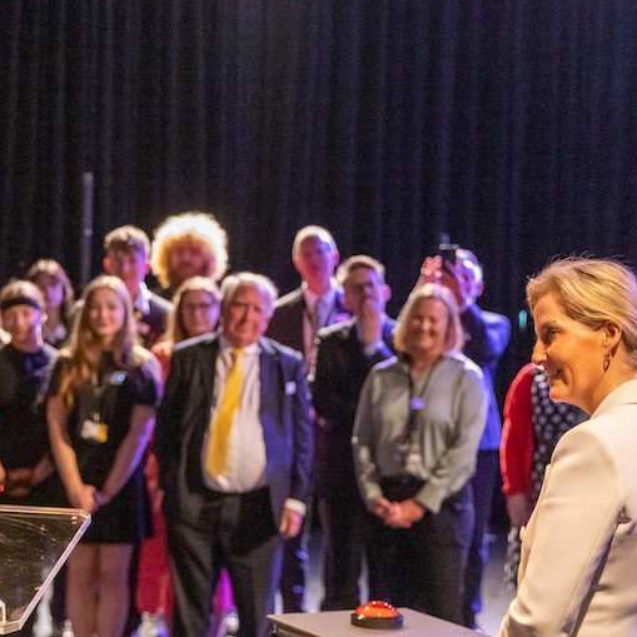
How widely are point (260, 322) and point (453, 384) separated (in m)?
0.73

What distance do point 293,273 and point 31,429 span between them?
419 centimetres

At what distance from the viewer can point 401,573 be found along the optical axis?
4.60 metres

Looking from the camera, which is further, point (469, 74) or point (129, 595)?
point (469, 74)

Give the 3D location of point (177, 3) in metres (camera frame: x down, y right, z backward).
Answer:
(-2.14, -0.96, -8.78)

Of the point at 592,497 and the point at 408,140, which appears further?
the point at 408,140

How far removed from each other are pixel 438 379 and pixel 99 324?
1.28 metres

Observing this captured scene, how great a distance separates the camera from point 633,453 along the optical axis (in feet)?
6.38

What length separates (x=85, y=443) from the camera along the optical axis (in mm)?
4849

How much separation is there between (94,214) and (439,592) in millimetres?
5024

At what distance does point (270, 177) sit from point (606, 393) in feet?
23.3

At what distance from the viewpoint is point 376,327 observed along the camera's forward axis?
206 inches

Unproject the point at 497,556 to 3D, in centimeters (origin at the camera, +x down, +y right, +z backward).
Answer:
(145, 109, -801)

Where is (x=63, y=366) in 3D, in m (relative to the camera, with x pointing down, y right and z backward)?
(0.18, -0.97, -4.90)

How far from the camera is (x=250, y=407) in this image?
465 cm

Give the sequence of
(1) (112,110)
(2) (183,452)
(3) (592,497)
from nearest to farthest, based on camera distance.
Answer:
(3) (592,497) < (2) (183,452) < (1) (112,110)

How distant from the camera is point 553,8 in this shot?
8.98 meters

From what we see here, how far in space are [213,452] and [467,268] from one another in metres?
1.62

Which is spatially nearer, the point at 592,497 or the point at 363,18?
the point at 592,497

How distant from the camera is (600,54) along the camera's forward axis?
29.4 feet

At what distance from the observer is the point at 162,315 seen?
5.88 metres

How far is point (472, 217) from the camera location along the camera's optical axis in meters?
9.10

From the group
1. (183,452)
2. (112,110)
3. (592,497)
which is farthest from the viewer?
(112,110)
